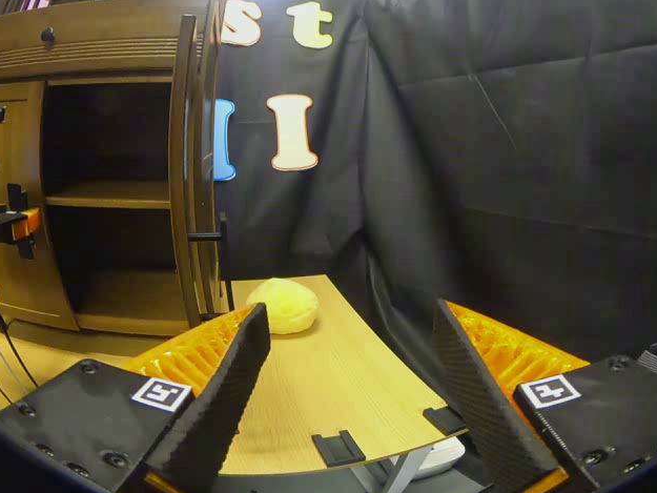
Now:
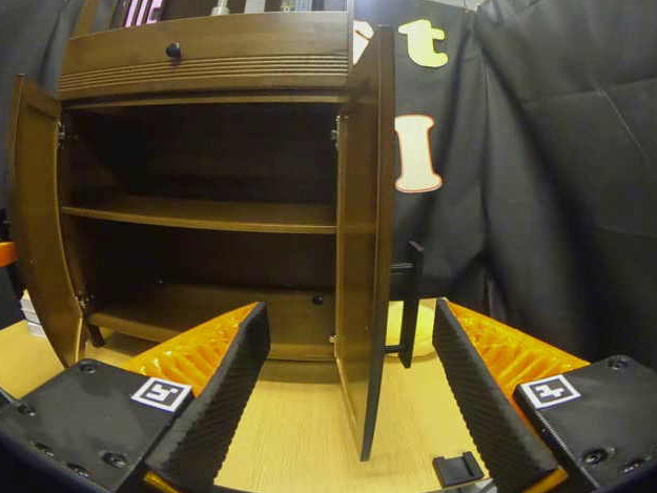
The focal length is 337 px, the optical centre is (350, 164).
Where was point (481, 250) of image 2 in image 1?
[360, 228]
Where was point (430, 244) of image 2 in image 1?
[309, 221]
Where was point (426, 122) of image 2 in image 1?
[303, 102]
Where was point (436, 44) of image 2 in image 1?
[322, 26]
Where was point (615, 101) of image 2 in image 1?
[485, 85]
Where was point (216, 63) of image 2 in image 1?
[88, 46]
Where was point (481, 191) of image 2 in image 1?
[358, 170]
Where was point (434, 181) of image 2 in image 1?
[310, 159]
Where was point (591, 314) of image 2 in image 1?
[468, 295]
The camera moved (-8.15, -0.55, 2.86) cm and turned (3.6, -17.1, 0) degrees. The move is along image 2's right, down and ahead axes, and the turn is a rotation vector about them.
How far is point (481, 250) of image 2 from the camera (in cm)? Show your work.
Match in image 1: (360, 228)
Lens distortion: too large to triangulate
Depth ≈ 117.1 cm
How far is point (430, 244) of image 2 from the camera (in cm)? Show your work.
Match in image 1: (309, 221)
Lens distortion: too large to triangulate
Depth ≈ 120.9 cm
